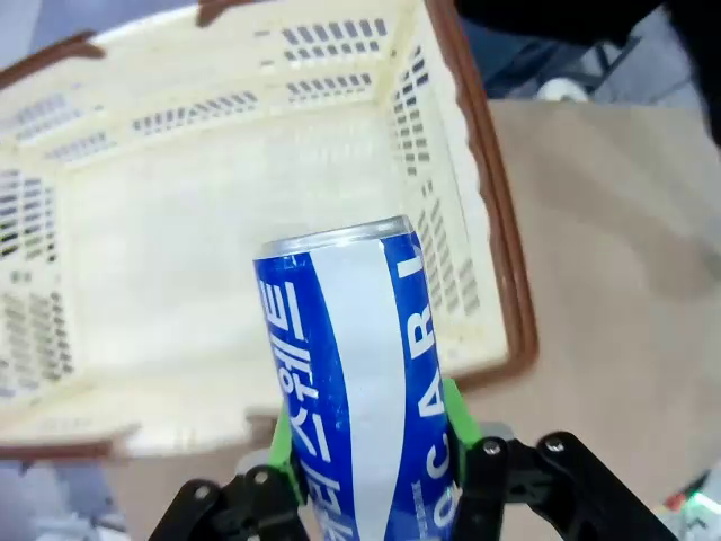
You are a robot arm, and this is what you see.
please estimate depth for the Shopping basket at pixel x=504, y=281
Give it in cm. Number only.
21.8
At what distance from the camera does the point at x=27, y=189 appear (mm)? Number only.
273
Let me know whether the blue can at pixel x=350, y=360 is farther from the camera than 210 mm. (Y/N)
N.
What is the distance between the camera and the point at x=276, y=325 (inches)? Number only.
4.2
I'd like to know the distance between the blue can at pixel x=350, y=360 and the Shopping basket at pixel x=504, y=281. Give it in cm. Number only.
14.3
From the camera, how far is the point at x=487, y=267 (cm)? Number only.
23.5
